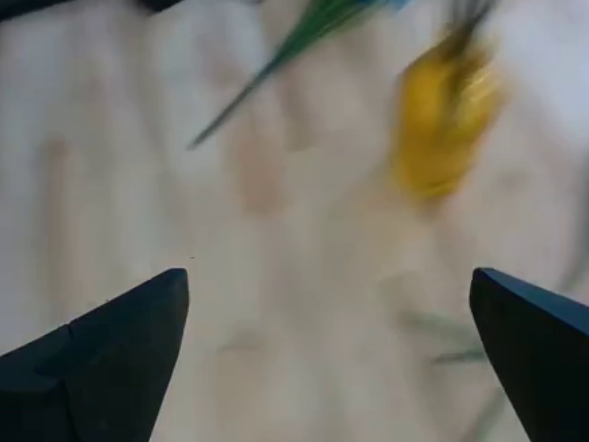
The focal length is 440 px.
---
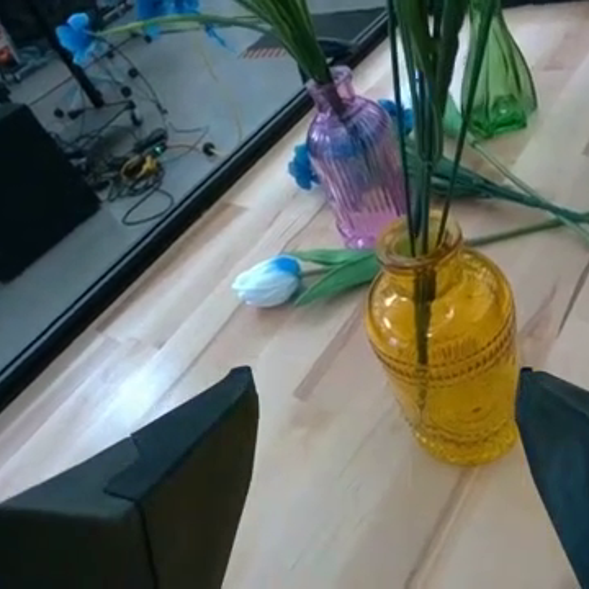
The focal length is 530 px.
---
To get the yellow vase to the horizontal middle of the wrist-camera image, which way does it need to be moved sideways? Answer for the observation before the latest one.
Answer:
Left
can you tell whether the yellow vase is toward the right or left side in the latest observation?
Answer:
Right
